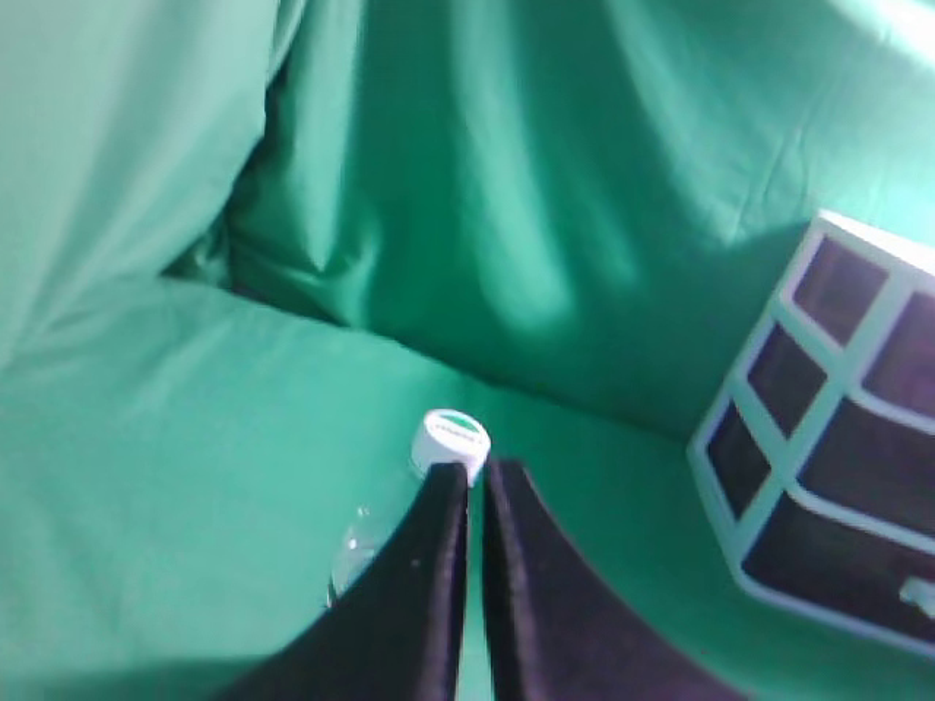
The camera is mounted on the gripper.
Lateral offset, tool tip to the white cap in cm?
left 1.1 cm

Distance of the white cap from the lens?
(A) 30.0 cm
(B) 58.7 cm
A

